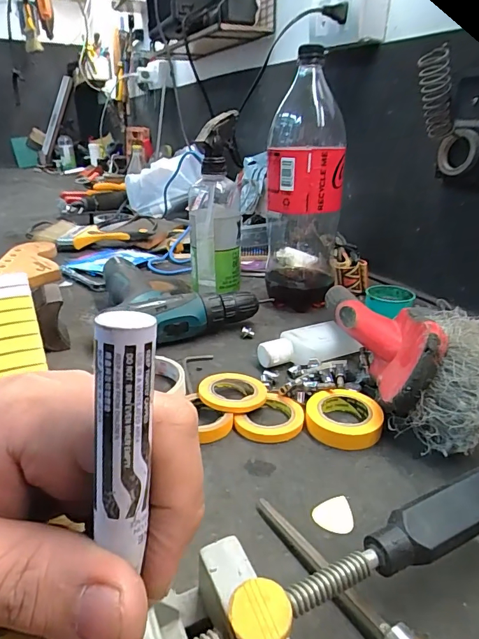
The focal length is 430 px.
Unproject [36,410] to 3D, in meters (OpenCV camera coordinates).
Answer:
(-0.058, 0.026, 0.123)

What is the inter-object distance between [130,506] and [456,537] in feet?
0.588

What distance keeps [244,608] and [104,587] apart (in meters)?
0.079

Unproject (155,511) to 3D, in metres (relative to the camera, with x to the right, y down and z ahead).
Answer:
(-0.023, 0.053, 0.119)

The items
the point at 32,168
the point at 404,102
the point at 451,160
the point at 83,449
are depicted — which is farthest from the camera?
the point at 32,168

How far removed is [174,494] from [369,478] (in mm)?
223

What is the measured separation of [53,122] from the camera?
2.194 metres

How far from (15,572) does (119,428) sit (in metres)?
0.047

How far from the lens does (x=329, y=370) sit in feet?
1.336

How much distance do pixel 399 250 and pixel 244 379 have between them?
373 millimetres

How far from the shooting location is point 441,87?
446 mm

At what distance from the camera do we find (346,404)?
36.9 cm

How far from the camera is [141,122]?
5.315 ft

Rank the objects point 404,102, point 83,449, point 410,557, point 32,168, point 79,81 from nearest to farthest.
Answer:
point 83,449 < point 410,557 < point 404,102 < point 79,81 < point 32,168

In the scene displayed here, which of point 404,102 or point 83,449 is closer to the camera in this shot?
point 83,449

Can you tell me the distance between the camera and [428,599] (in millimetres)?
226

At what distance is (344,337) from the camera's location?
443 millimetres

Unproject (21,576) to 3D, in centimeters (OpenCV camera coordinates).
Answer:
(-5.6, 6.6, 10.9)

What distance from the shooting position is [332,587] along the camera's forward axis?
196mm

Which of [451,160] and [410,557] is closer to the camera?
[410,557]

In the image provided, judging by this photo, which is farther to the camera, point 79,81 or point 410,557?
point 79,81

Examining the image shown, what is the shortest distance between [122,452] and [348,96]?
0.700 metres

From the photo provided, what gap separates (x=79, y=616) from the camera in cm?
10.6
